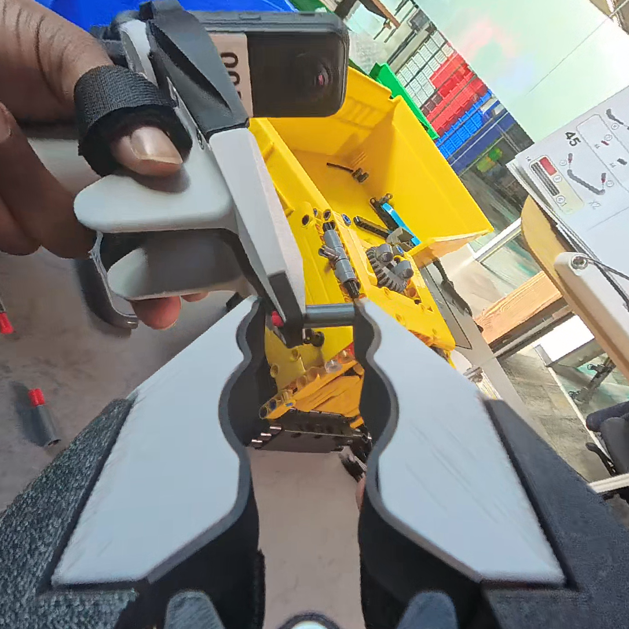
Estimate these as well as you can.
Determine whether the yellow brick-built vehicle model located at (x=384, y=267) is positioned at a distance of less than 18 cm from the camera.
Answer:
No
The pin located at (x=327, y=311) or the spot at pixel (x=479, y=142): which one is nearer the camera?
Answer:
The pin located at (x=327, y=311)
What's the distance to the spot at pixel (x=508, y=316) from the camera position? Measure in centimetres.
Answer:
261.7 cm
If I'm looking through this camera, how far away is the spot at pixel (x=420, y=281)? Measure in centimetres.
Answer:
27.6 cm
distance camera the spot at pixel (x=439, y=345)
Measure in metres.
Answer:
0.248 m
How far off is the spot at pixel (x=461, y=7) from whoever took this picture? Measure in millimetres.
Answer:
4880 mm
